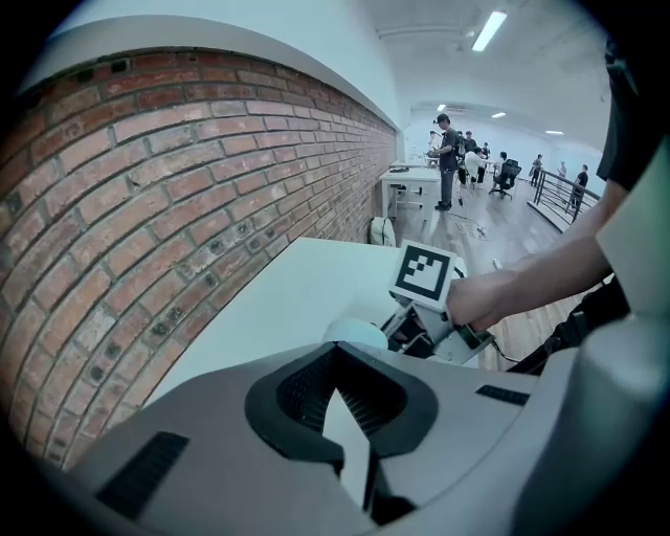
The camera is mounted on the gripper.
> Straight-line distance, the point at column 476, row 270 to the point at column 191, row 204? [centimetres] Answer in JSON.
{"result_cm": 229.8}
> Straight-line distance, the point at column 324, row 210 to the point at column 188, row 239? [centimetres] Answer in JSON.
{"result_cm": 64.1}
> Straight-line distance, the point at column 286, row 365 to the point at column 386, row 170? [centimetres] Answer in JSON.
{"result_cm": 277.3}
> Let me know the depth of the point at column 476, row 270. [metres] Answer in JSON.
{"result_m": 1.448}
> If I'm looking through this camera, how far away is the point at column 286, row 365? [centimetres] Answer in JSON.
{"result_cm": 7.1}
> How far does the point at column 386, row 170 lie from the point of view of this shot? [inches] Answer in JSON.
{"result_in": 86.0}
